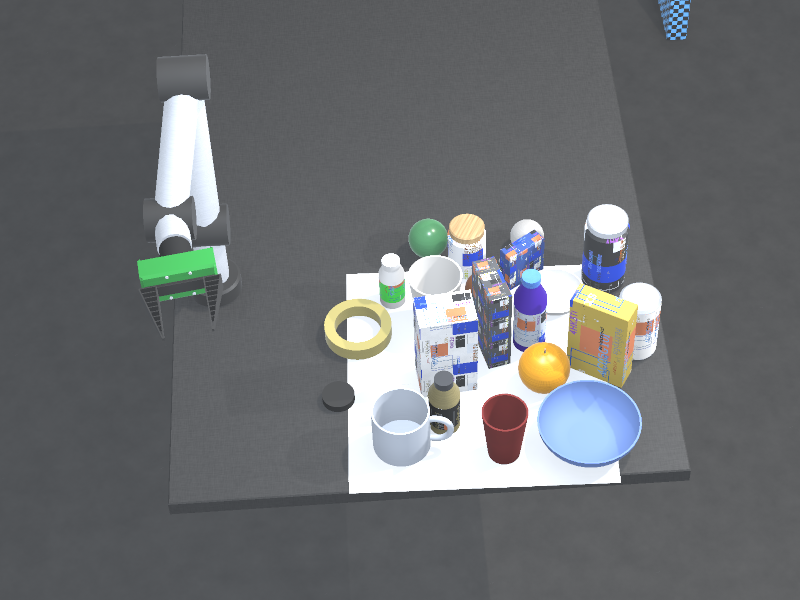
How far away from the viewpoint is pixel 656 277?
4140 millimetres

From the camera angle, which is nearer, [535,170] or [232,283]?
[232,283]

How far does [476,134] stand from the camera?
3268 mm

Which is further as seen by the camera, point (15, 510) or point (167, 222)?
point (15, 510)

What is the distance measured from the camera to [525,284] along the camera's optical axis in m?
2.83

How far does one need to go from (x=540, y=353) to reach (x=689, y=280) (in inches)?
53.83

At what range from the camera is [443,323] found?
9.049 ft

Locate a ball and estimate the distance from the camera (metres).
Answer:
(428, 238), 3.030 metres

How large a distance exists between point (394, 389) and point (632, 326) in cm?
37.8

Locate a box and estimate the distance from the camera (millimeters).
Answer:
[446, 339], 2785 millimeters

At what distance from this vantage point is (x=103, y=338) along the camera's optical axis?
4072mm

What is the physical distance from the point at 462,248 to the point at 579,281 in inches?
7.93

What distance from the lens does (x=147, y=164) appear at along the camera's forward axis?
174.16 inches

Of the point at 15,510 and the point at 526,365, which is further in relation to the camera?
the point at 15,510

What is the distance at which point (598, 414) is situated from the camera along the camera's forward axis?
2849 mm

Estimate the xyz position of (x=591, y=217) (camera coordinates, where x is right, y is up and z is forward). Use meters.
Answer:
(0.307, 0.132, 2.924)

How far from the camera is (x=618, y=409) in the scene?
9.310ft

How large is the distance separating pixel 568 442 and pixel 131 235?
5.729ft

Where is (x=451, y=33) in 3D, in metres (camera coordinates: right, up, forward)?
(0.097, 0.504, 3.446)
